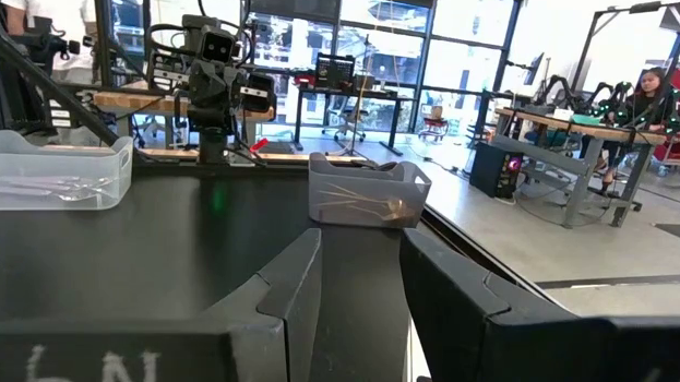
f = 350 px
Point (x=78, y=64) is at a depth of 2.16 metres.
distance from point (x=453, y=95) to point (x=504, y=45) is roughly 1.01 metres
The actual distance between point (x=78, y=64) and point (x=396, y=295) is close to 2.61 metres.
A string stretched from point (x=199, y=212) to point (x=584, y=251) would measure 2.81 metres.
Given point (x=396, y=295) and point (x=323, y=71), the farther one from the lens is point (x=323, y=71).
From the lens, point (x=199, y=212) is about 0.54 metres away.
